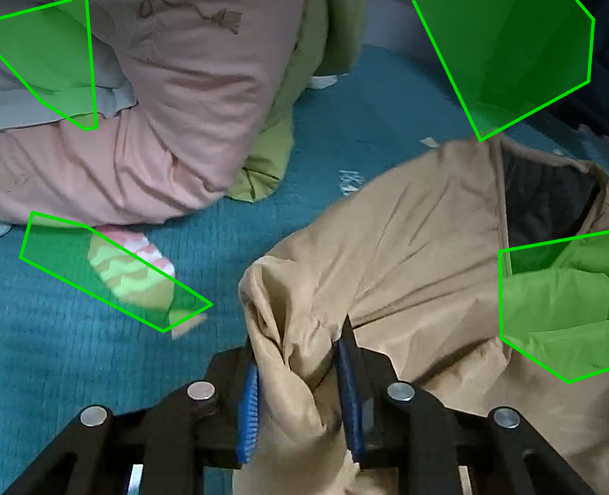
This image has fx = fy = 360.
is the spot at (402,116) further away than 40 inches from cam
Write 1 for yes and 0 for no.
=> 0
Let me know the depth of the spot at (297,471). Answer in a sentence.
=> The camera sees the spot at (297,471) at a depth of 3.9 inches.
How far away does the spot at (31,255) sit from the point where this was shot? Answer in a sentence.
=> The distance between the lens and the spot at (31,255) is 9.3 inches.
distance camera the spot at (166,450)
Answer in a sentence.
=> The spot at (166,450) is at a depth of 2.2 inches.
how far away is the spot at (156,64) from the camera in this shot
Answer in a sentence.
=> Relative to the camera, the spot at (156,64) sits at a depth of 7.0 inches.
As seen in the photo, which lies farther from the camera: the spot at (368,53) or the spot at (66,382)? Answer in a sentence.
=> When the spot at (368,53) and the spot at (66,382) are compared by camera distance, the farther is the spot at (368,53).
